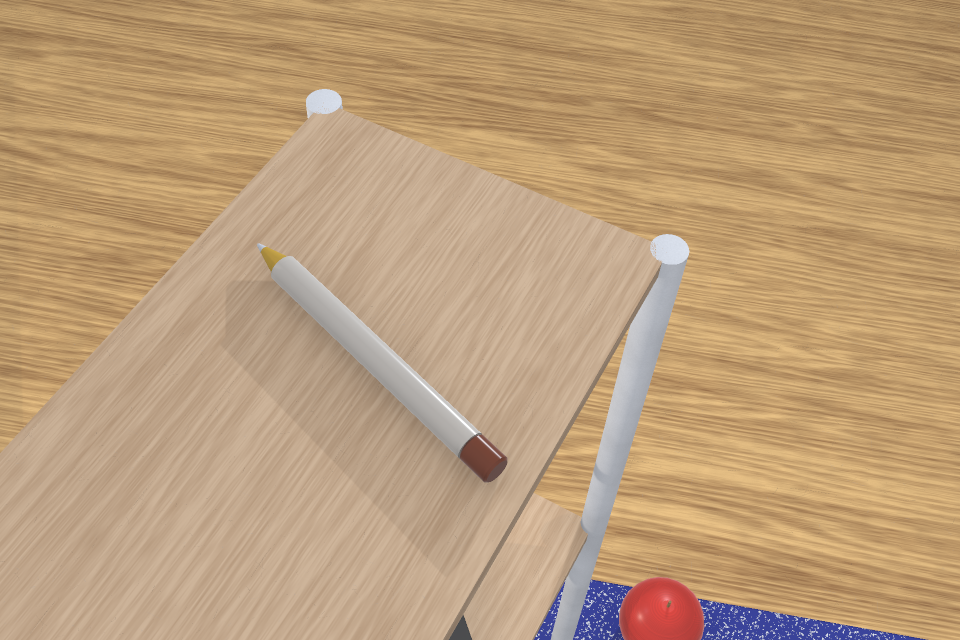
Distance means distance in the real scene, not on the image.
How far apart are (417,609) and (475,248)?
0.166m

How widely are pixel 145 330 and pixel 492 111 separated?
2.034 metres

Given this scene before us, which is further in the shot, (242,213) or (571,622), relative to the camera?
(571,622)

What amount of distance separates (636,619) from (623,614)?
18mm

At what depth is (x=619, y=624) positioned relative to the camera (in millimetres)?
955

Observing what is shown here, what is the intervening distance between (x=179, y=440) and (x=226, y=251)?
0.094 m

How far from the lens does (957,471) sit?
1.940 m

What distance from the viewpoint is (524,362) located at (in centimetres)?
44.9

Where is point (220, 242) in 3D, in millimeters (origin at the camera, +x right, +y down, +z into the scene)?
(-114, -34, 480)

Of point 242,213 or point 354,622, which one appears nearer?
point 354,622

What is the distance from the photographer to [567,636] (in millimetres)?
873

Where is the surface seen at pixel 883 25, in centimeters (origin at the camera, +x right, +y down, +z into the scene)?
(97.4, -71.1, 263.8)

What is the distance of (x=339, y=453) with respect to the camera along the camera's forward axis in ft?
1.383

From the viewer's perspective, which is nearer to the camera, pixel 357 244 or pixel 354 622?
pixel 354 622

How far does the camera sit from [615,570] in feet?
5.945

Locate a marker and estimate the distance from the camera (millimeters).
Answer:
(387,366), 430 millimeters

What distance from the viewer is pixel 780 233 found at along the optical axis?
2247 mm

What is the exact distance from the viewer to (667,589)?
93.8 centimetres
